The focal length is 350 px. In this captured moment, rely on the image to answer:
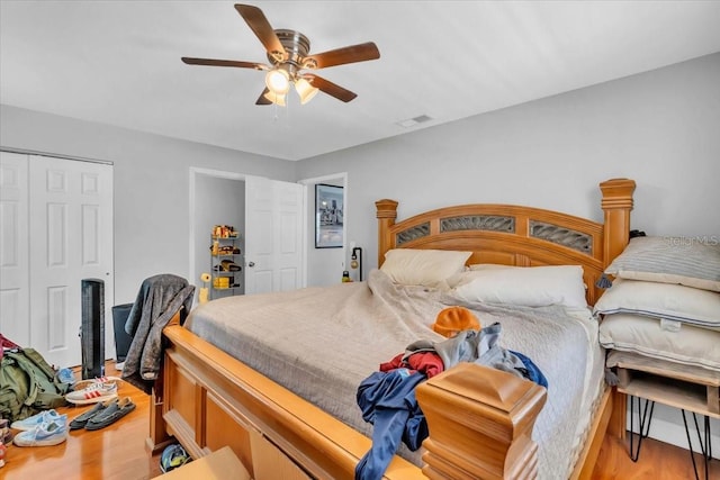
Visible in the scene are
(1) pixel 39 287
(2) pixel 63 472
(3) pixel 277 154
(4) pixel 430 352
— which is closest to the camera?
(4) pixel 430 352

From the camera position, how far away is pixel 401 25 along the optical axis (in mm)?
1817

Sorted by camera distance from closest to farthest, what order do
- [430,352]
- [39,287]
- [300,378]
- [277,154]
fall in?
1. [430,352]
2. [300,378]
3. [39,287]
4. [277,154]

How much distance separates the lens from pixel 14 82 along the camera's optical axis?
2.54 m

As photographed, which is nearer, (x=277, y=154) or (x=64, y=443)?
(x=64, y=443)

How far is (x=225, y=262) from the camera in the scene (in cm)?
510

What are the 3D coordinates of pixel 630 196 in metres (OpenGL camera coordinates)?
(1.71, 0.28, -2.21)

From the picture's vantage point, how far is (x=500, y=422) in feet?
1.76

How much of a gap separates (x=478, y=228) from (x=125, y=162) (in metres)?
3.55

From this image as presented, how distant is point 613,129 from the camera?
7.84ft

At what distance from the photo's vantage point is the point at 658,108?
2.22 m

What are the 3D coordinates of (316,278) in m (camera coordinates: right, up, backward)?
(-0.65, -0.58, -5.27)

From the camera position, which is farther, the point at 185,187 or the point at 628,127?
the point at 185,187

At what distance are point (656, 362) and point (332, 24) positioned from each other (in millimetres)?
2410

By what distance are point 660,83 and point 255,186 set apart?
12.7 feet

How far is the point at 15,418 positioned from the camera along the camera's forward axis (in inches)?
90.0

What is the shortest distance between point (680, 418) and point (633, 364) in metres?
0.72

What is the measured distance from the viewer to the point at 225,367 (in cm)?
142

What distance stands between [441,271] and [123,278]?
318 cm

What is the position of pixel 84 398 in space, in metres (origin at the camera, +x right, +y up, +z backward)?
(-2.03, -1.17, -2.58)

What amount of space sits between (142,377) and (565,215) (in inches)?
114

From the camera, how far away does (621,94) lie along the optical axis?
236cm
